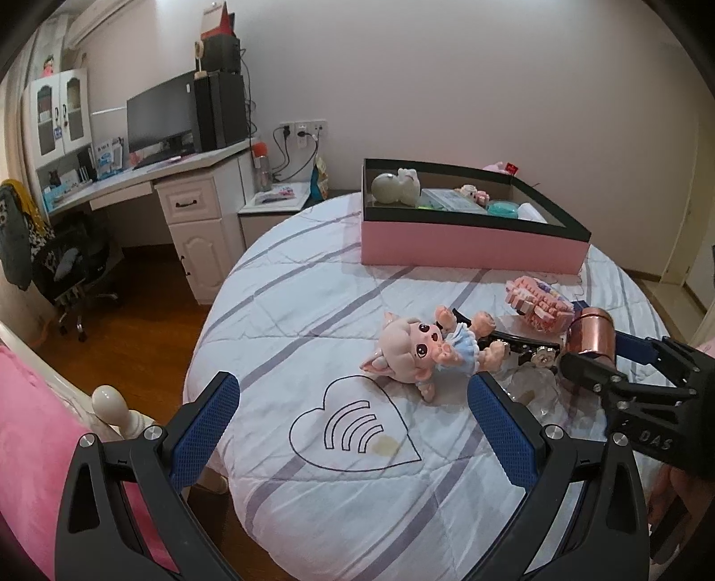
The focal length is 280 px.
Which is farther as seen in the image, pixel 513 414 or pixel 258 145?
pixel 258 145

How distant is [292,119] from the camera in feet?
3.891

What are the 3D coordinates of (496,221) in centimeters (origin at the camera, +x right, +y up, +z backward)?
(14.2, 7.1, -23.4)

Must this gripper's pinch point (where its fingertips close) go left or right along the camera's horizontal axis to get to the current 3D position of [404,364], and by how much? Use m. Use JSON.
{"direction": "right", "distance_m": 0.030}

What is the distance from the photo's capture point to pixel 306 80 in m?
1.052

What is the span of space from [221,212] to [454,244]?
996 millimetres

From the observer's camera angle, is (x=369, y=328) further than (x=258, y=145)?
No

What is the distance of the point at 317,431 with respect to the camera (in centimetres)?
13.4

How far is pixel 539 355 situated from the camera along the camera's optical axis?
0.132 m

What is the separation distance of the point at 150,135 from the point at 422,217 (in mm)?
1636

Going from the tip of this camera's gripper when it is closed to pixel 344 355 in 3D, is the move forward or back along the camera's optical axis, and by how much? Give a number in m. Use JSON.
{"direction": "forward", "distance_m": 0.046}

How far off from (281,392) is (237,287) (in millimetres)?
121

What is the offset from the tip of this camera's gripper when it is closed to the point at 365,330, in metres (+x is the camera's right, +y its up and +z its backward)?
(0.011, 0.009, -0.064)

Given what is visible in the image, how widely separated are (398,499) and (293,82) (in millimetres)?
1530

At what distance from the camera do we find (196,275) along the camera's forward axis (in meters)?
1.165

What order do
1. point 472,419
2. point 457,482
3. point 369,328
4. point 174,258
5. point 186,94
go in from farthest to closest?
1. point 174,258
2. point 186,94
3. point 369,328
4. point 472,419
5. point 457,482

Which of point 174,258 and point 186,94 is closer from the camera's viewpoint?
point 186,94

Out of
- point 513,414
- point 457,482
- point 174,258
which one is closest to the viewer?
point 513,414

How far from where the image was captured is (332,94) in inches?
43.42

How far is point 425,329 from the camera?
0.160 meters

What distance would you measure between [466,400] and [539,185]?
172.3 cm

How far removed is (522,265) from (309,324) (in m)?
0.233

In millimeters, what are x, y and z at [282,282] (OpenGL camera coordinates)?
(-60, 10, -239)

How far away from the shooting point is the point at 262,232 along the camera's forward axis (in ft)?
3.886

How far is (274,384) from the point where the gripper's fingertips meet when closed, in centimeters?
5.7

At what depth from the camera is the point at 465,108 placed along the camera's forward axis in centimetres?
108.9

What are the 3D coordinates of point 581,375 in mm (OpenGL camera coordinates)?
(143, -51, -120)
